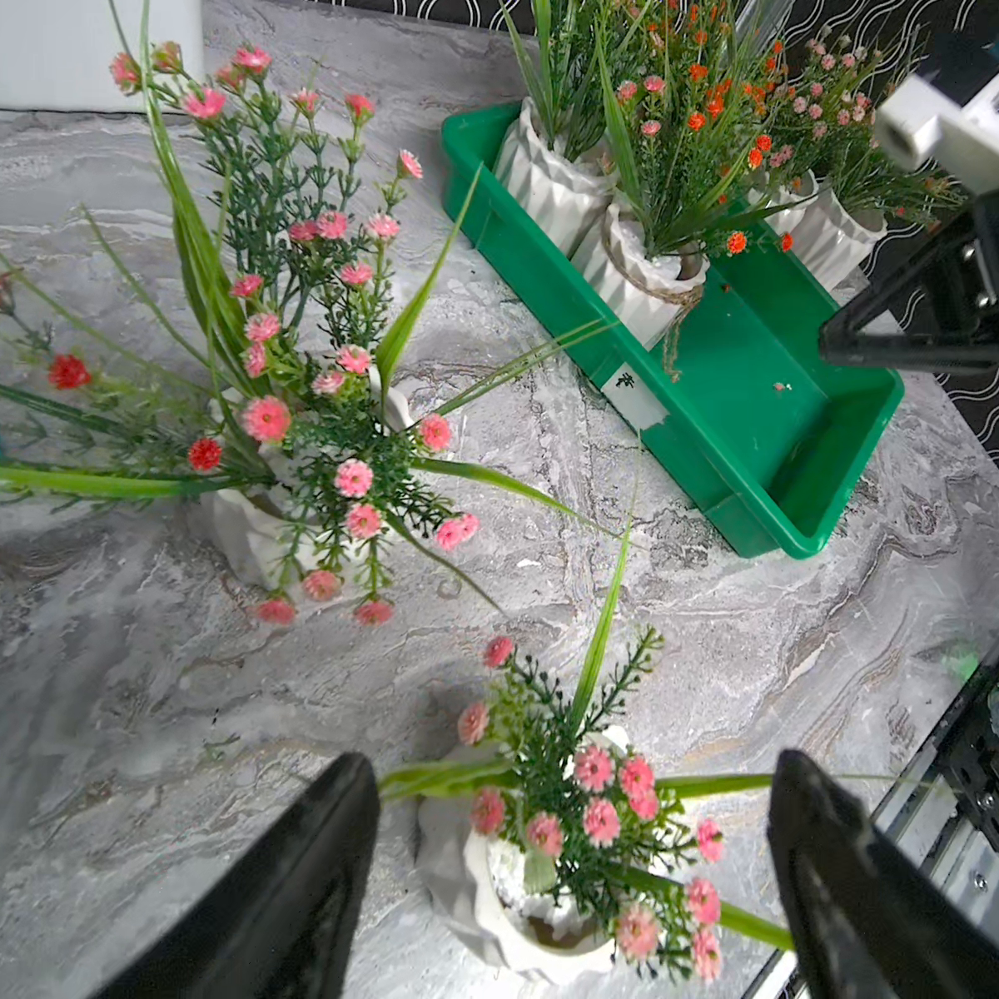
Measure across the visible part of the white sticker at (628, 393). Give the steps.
Real span ≈ 4.4 cm
Opposite edges: (612, 376), (655, 423)
Apparent span = √((655 − 612)² + (423 − 376)²) = 64 px
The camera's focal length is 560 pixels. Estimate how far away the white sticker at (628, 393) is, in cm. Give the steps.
Distance from the camera = focal length × real span ÷ apparent span = 560 × 4.4 ÷ 64 = 38.5 cm
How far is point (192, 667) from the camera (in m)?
0.25
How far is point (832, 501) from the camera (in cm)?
38.9
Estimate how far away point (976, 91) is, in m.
0.26
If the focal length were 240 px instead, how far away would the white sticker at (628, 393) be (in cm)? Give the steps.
Distance from the camera = focal length × real span ÷ apparent span = 240 × 4.4 ÷ 64 = 16.5 cm
